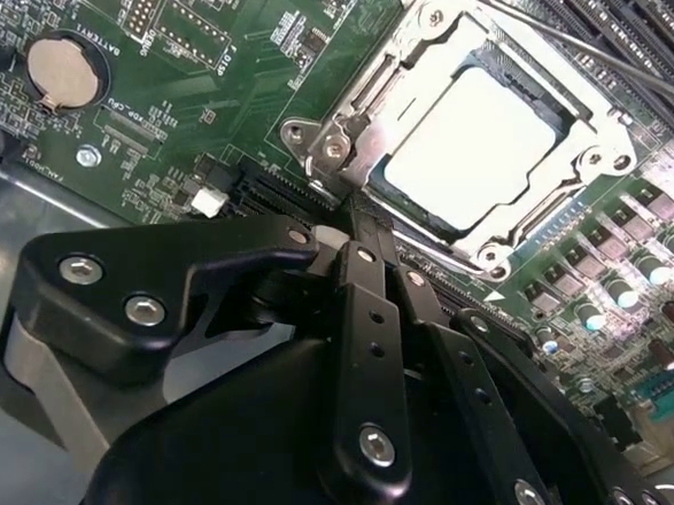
- What is the depth value of the green motherboard @ [169, 91]? Give it in metres. Number only.
= 0.141
- Tell me whether point [69, 410] is closer to the camera than the motherboard socket @ [368, 124].
= Yes
- In terms of distance to the camera, which is greater: point [404, 202] or point [285, 256]?
= point [404, 202]
- Check: point [524, 253] nearer than 0.1m to camera?
= No
- Tell me which of point [508, 463] and point [314, 312] is more distant from the lens.
= point [314, 312]
- Depth reading at point [554, 38]? Give it in metres. Number only.
= 0.132
